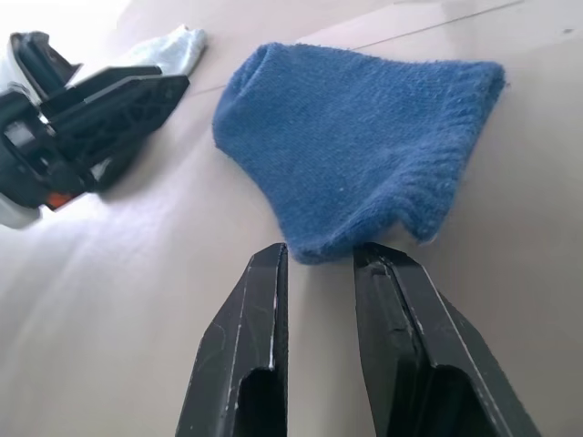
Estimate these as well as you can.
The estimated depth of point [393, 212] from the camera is 9 centimeters.
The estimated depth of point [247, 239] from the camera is 15 centimeters.
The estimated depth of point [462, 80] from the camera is 11 centimeters.
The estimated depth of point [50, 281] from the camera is 23 centimeters.
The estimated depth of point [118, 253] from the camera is 20 centimeters.
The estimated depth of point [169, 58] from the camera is 29 centimeters.
